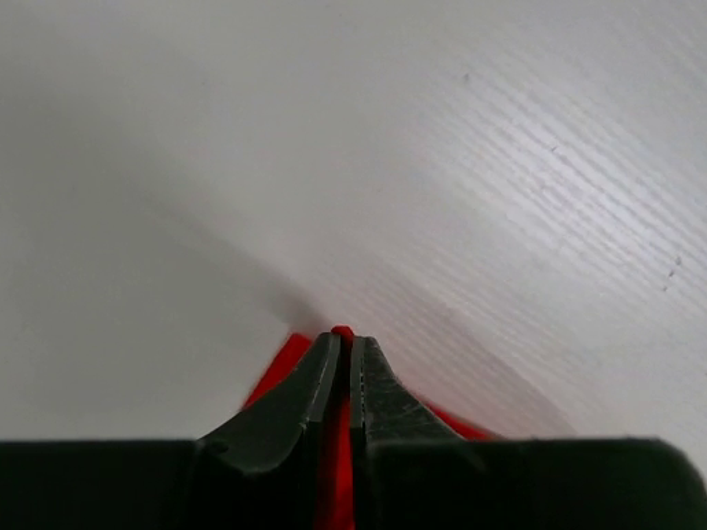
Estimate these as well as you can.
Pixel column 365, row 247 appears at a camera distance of 180 mm.
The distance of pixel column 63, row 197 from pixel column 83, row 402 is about 72 mm.
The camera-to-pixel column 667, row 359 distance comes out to 194 mm.
